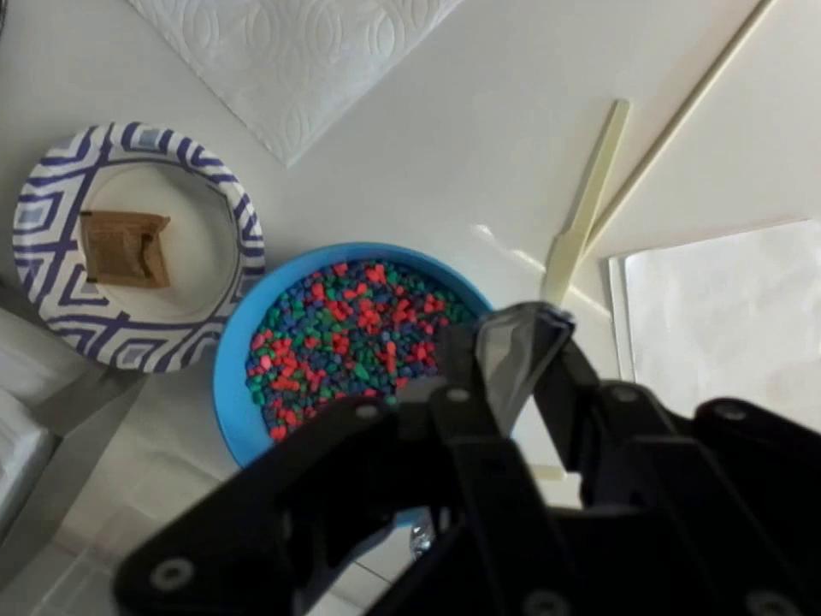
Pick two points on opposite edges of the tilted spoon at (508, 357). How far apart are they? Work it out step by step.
True size ≈ 1.8 cm
Opposite edges: (476, 338), (540, 377)
Size in pixels = √((540 − 476)² + (377 − 338)²) = 75 px
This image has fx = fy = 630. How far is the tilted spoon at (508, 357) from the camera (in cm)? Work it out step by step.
Depth = focal length × true size ÷ size in pixels = 630 × 1.8 ÷ 75 = 15.1 cm
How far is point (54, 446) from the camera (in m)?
0.33
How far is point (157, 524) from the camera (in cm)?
45.7
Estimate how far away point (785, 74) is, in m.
0.37
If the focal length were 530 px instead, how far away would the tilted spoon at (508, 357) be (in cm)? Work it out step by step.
Depth = focal length × true size ÷ size in pixels = 530 × 1.8 ÷ 75 = 12.7 cm
